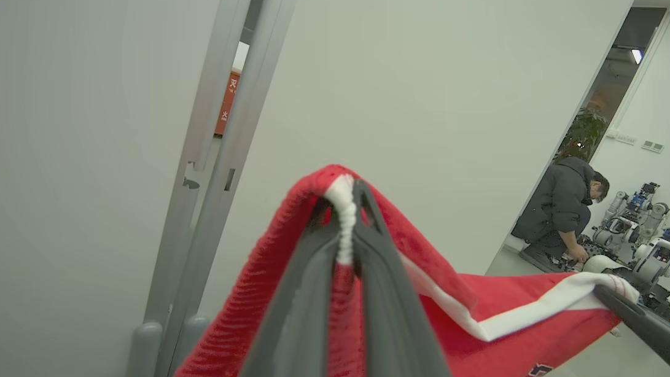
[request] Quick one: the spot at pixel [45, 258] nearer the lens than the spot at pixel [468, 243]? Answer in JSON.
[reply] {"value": true}
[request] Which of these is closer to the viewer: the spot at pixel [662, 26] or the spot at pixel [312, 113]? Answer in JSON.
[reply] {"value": "spot at pixel [312, 113]"}
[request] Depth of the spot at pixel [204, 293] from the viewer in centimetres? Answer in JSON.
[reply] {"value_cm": 49.1}
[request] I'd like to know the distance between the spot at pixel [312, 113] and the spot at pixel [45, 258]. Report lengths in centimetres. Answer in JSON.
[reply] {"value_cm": 38.2}
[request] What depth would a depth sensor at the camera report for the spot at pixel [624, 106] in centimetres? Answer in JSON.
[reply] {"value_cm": 309.8}
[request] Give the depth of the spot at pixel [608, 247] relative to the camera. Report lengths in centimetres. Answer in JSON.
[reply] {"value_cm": 284.3}
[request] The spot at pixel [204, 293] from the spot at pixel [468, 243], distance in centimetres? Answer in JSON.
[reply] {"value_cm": 73.7}
